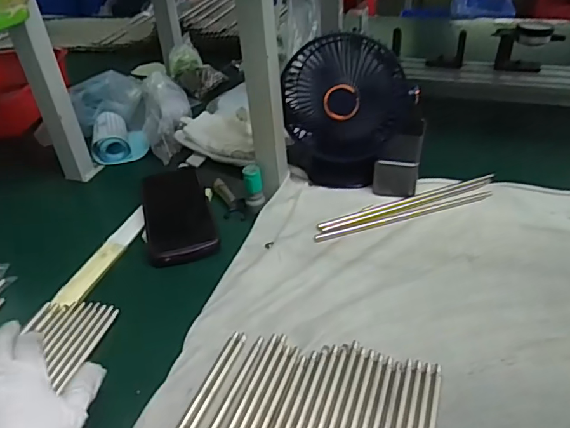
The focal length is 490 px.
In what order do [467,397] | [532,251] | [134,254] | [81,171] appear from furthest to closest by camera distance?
[81,171]
[134,254]
[532,251]
[467,397]

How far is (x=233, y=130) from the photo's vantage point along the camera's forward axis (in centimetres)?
76.1

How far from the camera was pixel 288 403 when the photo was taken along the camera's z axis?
38.9cm

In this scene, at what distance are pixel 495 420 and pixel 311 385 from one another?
0.142 meters

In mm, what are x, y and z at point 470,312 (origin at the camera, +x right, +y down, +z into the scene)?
(173, 92, 455)

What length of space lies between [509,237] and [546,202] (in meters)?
0.087

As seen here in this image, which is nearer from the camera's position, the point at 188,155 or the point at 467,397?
the point at 467,397

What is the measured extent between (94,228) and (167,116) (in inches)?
8.28

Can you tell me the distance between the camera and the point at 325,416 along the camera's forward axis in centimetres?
37.9

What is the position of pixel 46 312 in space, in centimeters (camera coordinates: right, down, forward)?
(-23.9, 9.8, 48.8)

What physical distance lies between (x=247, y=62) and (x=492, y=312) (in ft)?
1.129

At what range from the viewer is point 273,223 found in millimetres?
574

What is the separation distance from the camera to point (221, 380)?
40.8 centimetres

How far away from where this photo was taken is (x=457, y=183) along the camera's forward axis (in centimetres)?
60.9

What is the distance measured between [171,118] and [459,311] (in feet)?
1.608

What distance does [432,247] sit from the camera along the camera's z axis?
52.2 cm

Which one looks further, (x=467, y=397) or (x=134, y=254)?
(x=134, y=254)

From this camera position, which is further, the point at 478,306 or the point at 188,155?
the point at 188,155

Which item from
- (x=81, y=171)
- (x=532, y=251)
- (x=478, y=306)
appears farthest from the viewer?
(x=81, y=171)

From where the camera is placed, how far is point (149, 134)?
2.386 ft

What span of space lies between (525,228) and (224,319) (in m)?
0.343

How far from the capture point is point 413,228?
0.550 metres

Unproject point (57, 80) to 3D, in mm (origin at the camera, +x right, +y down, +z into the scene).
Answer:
(-294, -173, 630)
